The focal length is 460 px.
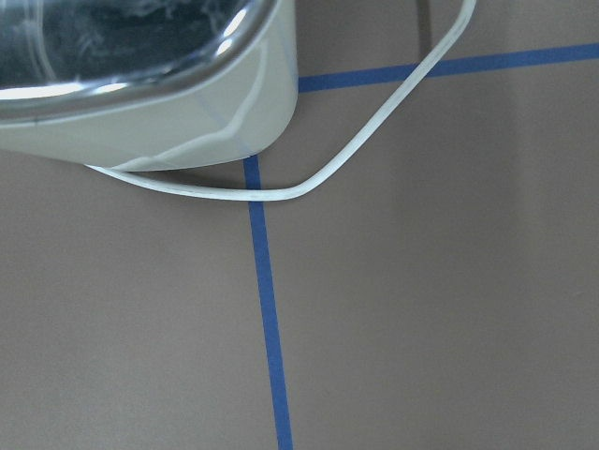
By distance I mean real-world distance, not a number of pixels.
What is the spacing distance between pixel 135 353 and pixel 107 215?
0.093 meters

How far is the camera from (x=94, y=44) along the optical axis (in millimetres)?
118

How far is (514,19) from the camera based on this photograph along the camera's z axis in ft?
0.974

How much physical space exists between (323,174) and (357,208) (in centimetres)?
3.1

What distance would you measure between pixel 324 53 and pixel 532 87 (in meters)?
0.138

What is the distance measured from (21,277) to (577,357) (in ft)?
1.221

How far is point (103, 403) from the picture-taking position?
30.1 cm

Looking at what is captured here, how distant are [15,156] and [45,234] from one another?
0.181 ft

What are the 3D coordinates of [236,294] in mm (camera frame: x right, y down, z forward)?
(-68, 45, 300)

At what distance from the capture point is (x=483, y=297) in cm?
30.1

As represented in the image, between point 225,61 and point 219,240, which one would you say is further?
point 219,240

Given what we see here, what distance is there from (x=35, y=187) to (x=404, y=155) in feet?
0.798

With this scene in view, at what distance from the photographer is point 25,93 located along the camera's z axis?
0.119m

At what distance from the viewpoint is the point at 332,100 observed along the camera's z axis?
298mm

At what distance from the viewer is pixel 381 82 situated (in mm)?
298

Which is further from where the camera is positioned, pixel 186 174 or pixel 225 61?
pixel 186 174

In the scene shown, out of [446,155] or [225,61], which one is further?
[446,155]

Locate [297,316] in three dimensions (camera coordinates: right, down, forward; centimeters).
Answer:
(-2.8, 6.0, 30.1)

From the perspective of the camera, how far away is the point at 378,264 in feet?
0.985

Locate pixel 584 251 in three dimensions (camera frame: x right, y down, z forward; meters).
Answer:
(0.162, 0.017, 0.301)

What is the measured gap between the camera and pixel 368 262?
30.0 centimetres
